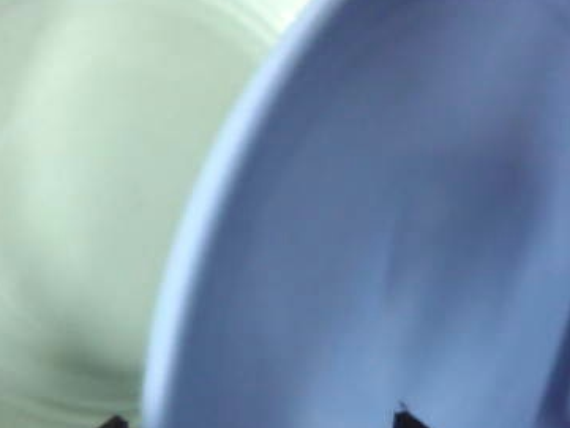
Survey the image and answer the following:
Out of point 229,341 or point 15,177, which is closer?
point 229,341

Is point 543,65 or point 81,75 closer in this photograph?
point 543,65

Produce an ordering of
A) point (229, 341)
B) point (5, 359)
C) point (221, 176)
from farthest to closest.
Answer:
point (5, 359)
point (229, 341)
point (221, 176)

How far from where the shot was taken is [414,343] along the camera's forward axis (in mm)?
172

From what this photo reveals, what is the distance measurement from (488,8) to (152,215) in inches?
6.13

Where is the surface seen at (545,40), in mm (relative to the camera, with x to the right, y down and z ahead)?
(57, -38, 163)

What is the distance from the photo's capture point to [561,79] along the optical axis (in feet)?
0.57

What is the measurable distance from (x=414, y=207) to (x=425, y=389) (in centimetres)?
4.9

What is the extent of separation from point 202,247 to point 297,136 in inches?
1.12

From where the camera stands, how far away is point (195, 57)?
263 mm

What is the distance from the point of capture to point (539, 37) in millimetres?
161

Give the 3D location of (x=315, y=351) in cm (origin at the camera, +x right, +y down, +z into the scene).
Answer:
(0.6, 2.8, 14.4)

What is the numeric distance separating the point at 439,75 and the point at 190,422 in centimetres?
8.4

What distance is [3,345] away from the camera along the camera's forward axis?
24.6 centimetres

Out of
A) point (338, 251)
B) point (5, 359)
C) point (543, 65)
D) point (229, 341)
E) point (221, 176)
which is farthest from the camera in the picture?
point (5, 359)

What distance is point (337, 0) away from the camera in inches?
4.08

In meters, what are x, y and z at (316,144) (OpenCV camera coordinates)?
(0.005, -0.012, 0.121)

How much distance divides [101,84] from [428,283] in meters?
0.14

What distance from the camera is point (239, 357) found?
119 millimetres

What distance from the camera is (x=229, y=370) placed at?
11.6 cm

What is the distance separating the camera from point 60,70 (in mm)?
251

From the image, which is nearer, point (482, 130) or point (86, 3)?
point (482, 130)

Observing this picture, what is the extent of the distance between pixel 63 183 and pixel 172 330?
17.8 cm
